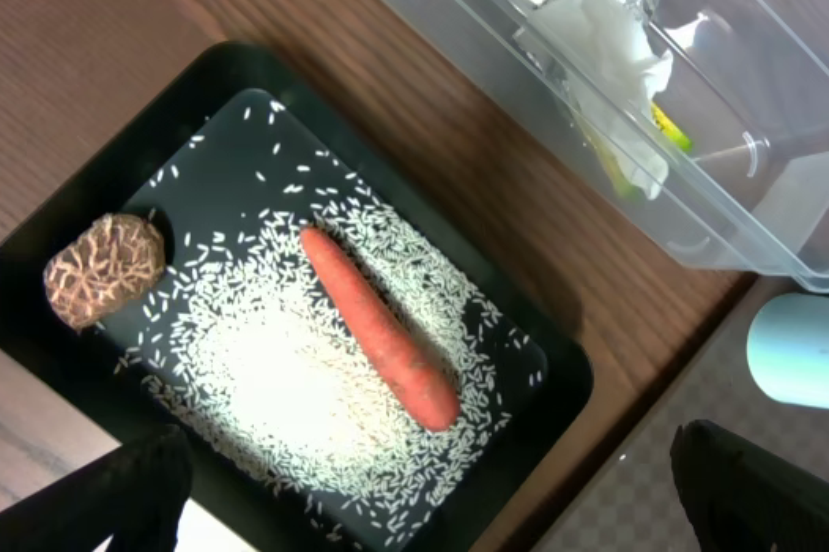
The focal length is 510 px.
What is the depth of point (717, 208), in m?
0.246
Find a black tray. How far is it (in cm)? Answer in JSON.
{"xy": [71, 360], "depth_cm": 26.6}
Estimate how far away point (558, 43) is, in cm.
22.7
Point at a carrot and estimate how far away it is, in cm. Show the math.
Pixel: (418, 384)
Edges: (303, 229), (449, 425)
Size in the image = sqrt((449 - 303)^2 + (425 - 229)^2) = 244 px
True size: about 13.5 cm
Depth = focal length * true size / size in the image = 510 * 13.5 / 244 = 28.2 cm
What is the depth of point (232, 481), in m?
0.282
